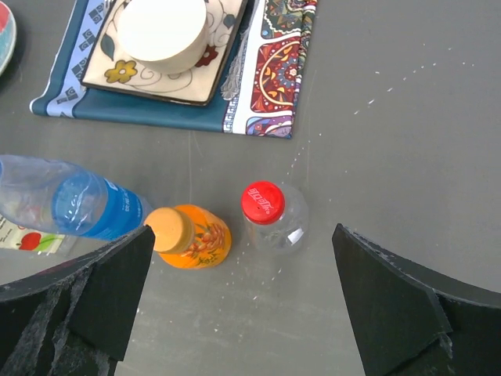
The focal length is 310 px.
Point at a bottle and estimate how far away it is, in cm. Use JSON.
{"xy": [48, 196], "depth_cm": 23.9}
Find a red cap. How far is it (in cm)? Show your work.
Location: (263, 200)
Edge pixels: (241, 202), (284, 202)
Size in the image = 284 - 241 = 43 px
True size ≈ 2.9 cm
Distance from the camera = focal length · true size / size in the image = 310 · 2.9 / 43 = 20.9 cm
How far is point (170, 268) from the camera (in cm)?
37.3
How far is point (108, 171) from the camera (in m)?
0.424
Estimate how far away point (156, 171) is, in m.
0.410
